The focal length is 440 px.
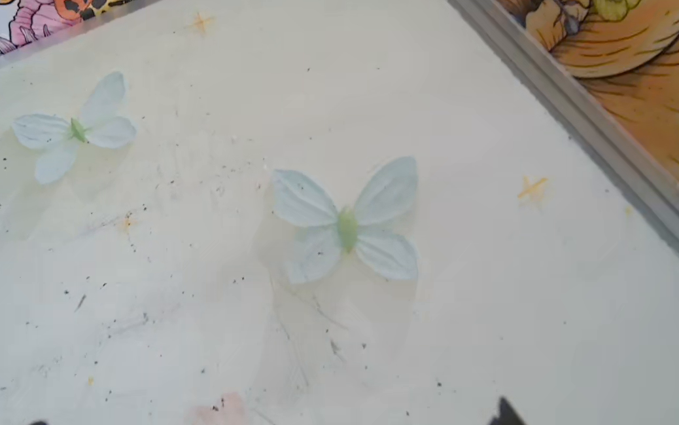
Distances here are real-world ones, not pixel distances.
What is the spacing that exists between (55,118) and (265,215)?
210 millimetres

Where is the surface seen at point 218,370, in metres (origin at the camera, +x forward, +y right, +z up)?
(0.261, -0.075, -0.088)

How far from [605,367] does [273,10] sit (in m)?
0.34

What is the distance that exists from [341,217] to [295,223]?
3.1 centimetres

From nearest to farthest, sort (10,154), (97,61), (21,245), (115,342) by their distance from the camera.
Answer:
(115,342), (21,245), (10,154), (97,61)

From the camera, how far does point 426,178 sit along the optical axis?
0.31 m

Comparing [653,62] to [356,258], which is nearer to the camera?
[356,258]

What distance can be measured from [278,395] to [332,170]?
0.471 ft

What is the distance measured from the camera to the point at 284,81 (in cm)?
35.3

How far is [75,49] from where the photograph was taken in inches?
14.77

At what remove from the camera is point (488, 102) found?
34.0cm

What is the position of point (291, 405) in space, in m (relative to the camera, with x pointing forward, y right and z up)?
(0.254, -0.030, -0.102)

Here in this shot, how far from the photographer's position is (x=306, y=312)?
0.905 ft

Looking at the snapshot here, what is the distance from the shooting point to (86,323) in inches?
10.67

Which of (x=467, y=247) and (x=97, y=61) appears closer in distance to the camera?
(x=467, y=247)

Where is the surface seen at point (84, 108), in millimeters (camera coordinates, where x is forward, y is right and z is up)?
(346, -221, 84)

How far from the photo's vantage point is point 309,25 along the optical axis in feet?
1.24

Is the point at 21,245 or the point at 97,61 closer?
the point at 21,245

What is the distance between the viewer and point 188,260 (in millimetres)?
289

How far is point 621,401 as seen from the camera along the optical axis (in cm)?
25.9

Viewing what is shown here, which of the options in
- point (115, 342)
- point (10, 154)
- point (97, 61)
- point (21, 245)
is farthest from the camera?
point (97, 61)

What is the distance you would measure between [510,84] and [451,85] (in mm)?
41

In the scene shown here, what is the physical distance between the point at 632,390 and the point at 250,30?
0.35 metres
